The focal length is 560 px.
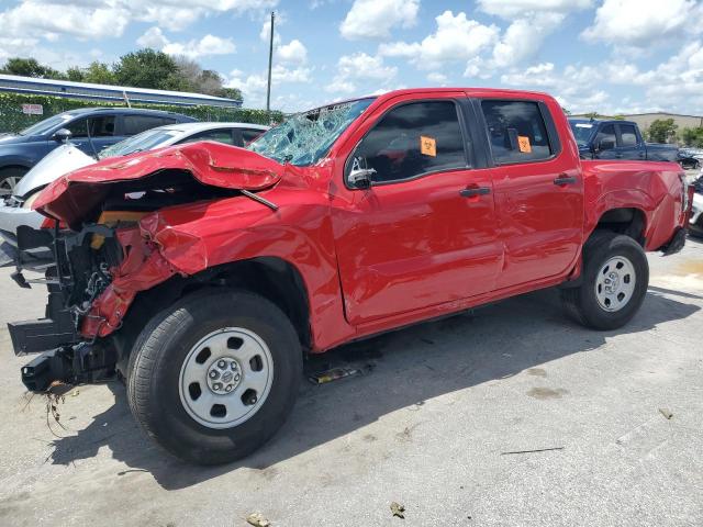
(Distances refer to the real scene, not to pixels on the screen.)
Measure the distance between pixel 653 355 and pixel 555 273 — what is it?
1.00m

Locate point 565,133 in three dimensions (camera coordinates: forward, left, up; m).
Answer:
(4.41, -1.67, 1.02)

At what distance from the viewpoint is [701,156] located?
28.0 m

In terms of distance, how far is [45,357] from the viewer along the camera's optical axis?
2.93 metres

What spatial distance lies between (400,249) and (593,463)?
1.56m

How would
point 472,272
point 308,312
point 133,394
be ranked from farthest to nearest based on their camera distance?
point 472,272 → point 308,312 → point 133,394

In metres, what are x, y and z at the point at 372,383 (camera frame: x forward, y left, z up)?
(3.87, -0.15, -0.83)

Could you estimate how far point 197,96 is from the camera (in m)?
30.8

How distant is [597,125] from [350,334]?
35.9 feet

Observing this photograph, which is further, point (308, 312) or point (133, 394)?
point (308, 312)

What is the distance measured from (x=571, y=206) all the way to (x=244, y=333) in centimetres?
275

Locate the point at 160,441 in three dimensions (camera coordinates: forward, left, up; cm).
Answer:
(274, 93, -87)

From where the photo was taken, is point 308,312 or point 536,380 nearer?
point 308,312

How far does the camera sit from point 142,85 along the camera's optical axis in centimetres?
5588

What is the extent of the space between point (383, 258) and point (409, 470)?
1.19 meters

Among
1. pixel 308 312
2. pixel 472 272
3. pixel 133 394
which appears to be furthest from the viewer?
pixel 472 272

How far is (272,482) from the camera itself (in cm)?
281

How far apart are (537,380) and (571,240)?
3.81ft

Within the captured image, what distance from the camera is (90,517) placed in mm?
2553

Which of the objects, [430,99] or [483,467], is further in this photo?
[430,99]

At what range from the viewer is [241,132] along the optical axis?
7555mm

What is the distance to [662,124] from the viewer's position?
6019cm

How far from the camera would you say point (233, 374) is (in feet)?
9.56
